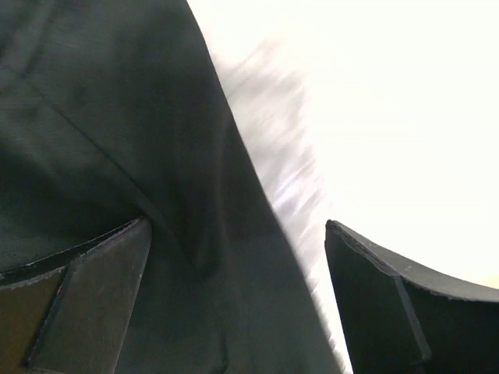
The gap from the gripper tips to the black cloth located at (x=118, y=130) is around 69 mm.
